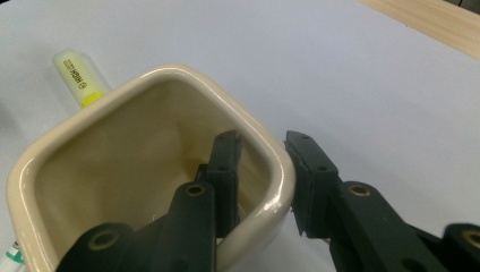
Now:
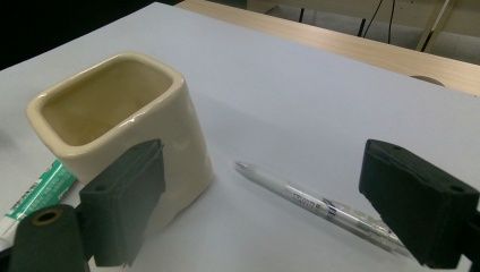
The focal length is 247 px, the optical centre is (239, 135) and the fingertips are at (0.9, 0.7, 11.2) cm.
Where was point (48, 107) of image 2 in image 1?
[46, 165]
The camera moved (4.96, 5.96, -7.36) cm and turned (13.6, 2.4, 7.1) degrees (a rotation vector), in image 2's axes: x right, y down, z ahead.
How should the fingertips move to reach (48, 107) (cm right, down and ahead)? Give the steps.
Match in image 1: (46, 165)
Lens distortion: small
Without the rotation = (46, 165) rotated by (-13.6, -2.4, -7.1) degrees = (23, 257)
Shift in y = 257 - 107 = 150 px
Pixels from centre = 257 - 135 = 122 px
Depth = (focal length × move down - pixels from centre × move ahead) / shift = (247 × 5.96 - 122 × (-7.36)) / 150 = (1472.12 - (-897.92)) / 150 = 2370.04 / 150 = 15.8 cm
Right of the camera ≈ -12.4 cm
Down from the camera ≈ -1.8 cm
From the fingertips = (right, down, depth) - fingertips = (-12.4, -1.8, 15.8) - (0.9, 0.7, 11.2) = (-13.3, -2.5, 4.6) cm
Is that point where the fingertips would close? no
